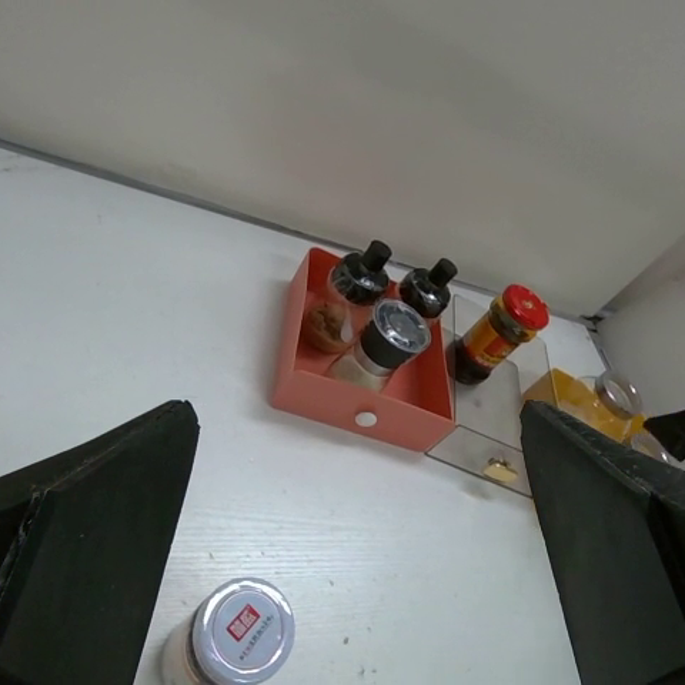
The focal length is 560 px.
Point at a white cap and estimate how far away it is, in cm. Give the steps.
Pixel: (243, 631)
Edge pixels: (191, 631), (294, 631)
Apparent size = 294 - 191 = 103 px
Actual size ≈ 6.2 cm
Depth = focal length × actual size / apparent size = 560 × 6.2 / 103 = 33.7 cm
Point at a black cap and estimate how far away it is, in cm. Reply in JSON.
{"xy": [443, 271], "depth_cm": 60.2}
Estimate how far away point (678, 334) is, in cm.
96.0
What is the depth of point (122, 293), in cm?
54.0
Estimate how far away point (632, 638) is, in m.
0.087
